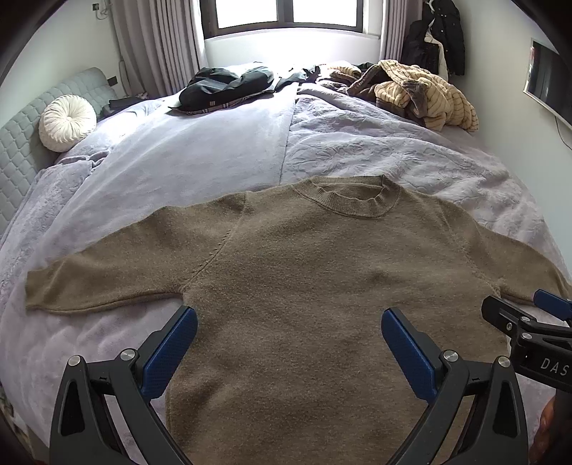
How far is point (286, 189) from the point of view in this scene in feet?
1.076

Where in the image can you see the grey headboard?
(21, 149)

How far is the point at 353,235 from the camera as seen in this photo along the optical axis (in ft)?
0.909

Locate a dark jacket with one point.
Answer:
(224,85)

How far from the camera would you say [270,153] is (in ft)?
1.333

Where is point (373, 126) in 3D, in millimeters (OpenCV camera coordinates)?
(208, -286, 458)

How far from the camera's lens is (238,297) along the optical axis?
0.224 m

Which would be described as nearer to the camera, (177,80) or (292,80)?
(292,80)

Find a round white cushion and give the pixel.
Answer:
[66, 121]

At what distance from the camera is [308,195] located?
314mm

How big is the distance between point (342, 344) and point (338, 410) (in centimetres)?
6.6

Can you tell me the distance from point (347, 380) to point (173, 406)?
0.561 feet

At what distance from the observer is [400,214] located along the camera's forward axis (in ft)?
0.985

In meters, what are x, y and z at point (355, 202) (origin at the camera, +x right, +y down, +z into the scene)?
(0.098, -0.058, 0.305)

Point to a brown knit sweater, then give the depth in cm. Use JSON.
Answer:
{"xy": [307, 287], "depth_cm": 23.4}

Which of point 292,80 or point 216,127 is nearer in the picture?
point 216,127

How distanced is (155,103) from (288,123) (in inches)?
40.67

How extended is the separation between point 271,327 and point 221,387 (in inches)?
3.10

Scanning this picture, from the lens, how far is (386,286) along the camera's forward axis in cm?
23.1

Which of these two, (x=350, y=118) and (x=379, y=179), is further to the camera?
(x=350, y=118)

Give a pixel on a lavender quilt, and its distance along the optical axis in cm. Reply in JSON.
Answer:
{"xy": [375, 145], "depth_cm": 39.4}

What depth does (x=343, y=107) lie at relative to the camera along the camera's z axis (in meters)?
0.562
